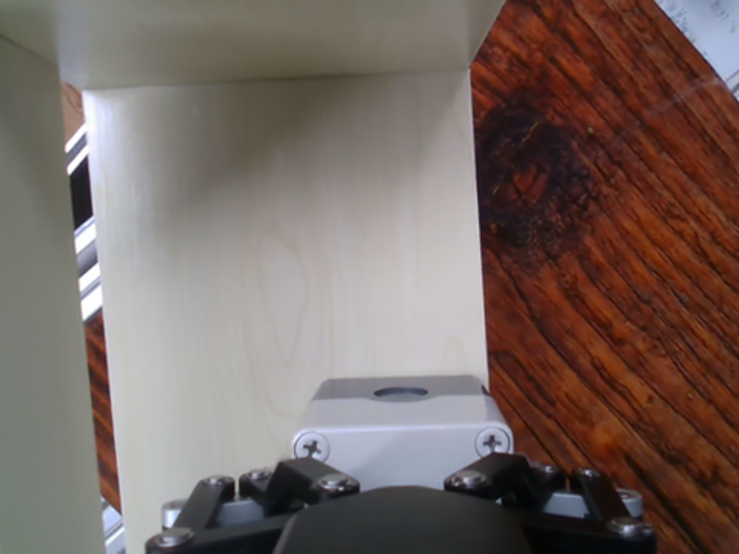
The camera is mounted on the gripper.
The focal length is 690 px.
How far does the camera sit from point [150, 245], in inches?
12.2
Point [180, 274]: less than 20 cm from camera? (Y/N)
N
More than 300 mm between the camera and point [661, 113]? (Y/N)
Y
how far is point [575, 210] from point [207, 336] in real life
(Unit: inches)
14.1
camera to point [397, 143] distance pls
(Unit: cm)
30.5
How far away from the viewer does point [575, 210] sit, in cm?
56.6
